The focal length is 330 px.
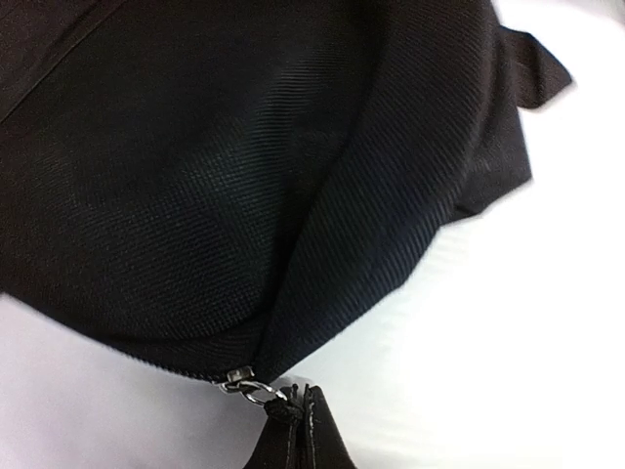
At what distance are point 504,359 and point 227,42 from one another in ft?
0.485

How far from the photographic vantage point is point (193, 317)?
3.36 inches

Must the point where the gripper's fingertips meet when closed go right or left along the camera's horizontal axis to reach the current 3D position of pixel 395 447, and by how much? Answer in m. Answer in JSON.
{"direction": "right", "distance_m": 0.027}

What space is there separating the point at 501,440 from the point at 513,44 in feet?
0.516

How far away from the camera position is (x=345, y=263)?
7.8 cm

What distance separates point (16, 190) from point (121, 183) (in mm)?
54

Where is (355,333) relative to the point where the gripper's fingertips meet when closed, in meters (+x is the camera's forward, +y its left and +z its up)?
(0.002, -0.015, 0.020)

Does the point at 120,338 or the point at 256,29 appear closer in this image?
the point at 120,338

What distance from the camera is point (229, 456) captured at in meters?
0.092

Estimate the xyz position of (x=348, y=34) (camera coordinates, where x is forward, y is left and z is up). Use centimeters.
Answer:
(10.3, -1.5, 6.8)

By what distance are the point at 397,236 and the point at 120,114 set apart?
10.3 cm

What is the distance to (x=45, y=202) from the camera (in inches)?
3.65

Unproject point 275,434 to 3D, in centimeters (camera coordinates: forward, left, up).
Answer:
(6.6, 0.6, -4.7)

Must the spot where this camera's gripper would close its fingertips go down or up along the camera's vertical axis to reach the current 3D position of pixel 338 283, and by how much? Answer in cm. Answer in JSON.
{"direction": "up", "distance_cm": 3.9}

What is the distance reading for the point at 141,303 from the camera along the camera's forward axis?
84 millimetres

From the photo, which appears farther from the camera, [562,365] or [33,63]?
[33,63]

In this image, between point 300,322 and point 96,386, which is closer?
point 300,322

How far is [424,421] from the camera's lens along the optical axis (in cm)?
8.5

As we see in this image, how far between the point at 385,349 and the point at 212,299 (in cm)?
5.2

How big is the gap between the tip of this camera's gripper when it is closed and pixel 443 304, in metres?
0.051

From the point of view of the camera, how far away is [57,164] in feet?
0.321

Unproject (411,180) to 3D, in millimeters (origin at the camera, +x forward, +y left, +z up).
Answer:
(79, -27, 12)

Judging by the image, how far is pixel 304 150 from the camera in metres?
0.097

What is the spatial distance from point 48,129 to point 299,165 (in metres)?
0.107

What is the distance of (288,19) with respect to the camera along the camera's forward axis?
108 mm
